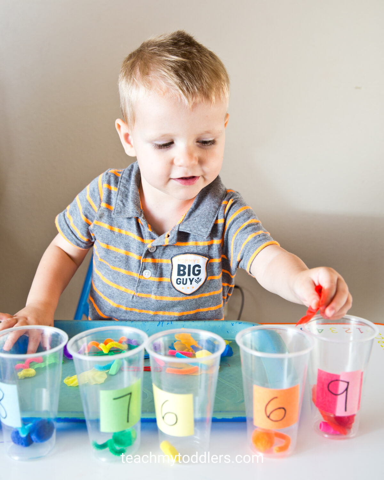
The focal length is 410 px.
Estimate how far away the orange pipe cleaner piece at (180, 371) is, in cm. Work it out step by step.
Edge pixels: (165, 372), (198, 369)
Actual size ≈ 3.5 cm
Size in pixels = √((198 - 165)² + (372 - 369)²) = 33 px
Distance from the camera = focal length · actual size / size in pixels = 410 · 3.5 / 33 = 43.5 cm
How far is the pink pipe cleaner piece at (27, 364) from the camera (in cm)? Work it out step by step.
Edge pixels: (15, 369), (42, 357)
Actual size ≈ 3.2 cm
Size in pixels = √((42 - 15)² + (369 - 357)²) = 30 px
Distance from the camera = focal length · actual size / size in pixels = 410 · 3.2 / 30 = 43.7 cm
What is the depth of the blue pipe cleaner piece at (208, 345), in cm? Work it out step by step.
Edge pixels: (199, 339), (216, 350)
Actual size ≈ 2.4 cm
Size in pixels = √((216 - 199)² + (350 - 339)²) = 20 px
Distance from the camera = focal length · actual size / size in pixels = 410 · 2.4 / 20 = 49.2 cm
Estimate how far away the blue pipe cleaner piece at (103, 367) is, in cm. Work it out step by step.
Edge pixels: (93, 366), (113, 361)
Actual size ≈ 2.3 cm
Size in pixels = √((113 - 93)² + (366 - 361)²) = 21 px
Distance from the camera = focal length · actual size / size in pixels = 410 · 2.3 / 21 = 44.9 cm
